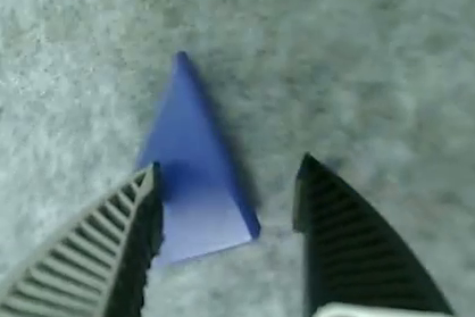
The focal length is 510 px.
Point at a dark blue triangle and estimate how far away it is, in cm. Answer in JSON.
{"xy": [192, 165], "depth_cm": 12.1}
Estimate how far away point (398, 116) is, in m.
0.12
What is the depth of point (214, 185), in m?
0.12
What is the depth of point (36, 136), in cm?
13.6
